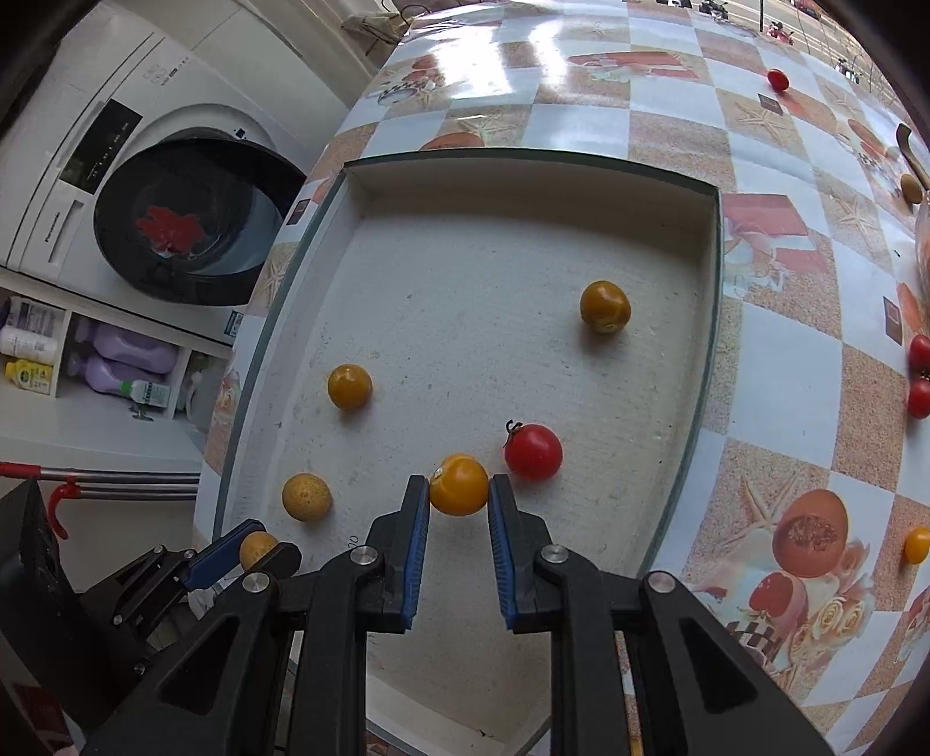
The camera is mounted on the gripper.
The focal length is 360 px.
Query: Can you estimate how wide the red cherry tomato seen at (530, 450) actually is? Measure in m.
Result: 0.022 m.
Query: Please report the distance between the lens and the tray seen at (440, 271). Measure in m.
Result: 0.179 m.
